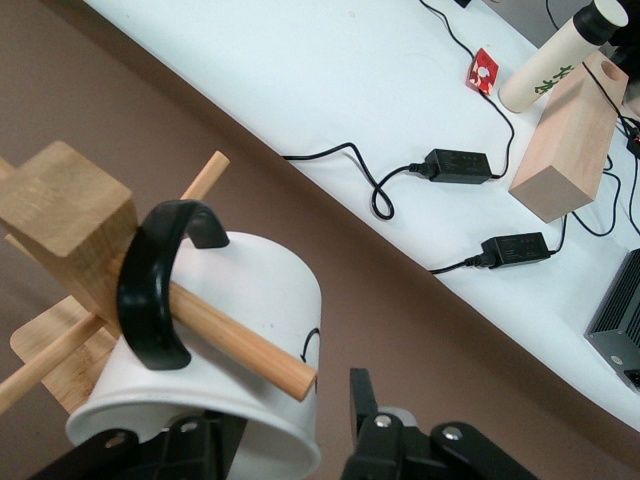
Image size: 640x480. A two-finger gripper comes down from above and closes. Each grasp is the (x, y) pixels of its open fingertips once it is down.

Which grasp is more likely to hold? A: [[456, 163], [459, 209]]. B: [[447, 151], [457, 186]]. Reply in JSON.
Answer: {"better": "B", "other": "finger_hits_object"}

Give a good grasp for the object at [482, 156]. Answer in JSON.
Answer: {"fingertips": [[450, 147], [453, 191]]}

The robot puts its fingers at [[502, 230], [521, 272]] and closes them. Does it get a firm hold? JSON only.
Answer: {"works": true}

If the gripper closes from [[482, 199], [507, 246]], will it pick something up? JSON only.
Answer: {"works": false, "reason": "finger_hits_object"}

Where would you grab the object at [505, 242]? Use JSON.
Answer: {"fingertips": [[506, 232], [521, 270]]}

